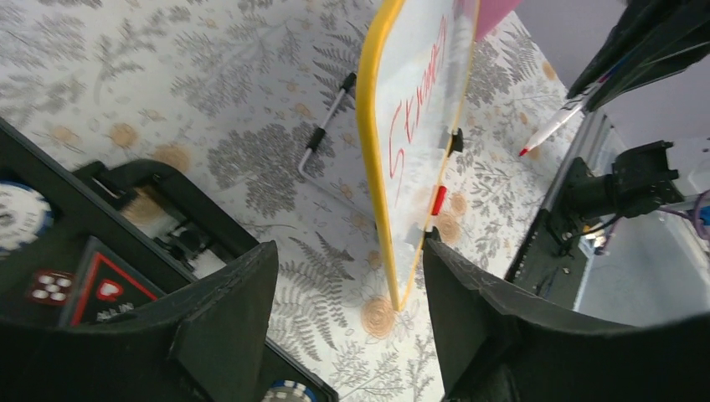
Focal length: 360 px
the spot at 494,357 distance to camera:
7.4 cm.
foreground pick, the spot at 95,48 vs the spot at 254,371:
The spot at 254,371.
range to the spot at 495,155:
53.2 cm.
